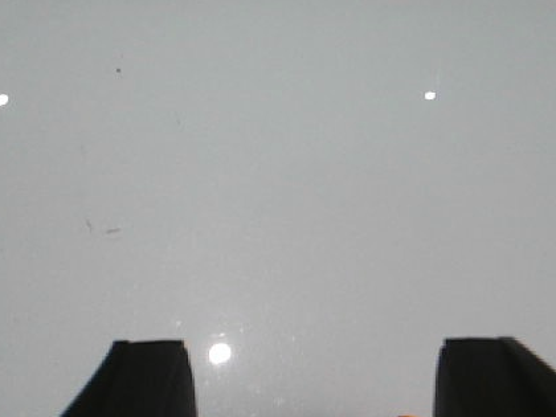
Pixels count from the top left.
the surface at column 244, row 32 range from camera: 704 millimeters
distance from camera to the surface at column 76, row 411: 94 millimeters
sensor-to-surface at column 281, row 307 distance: 454 millimeters
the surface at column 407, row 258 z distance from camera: 476 millimeters
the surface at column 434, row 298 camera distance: 450 millimeters
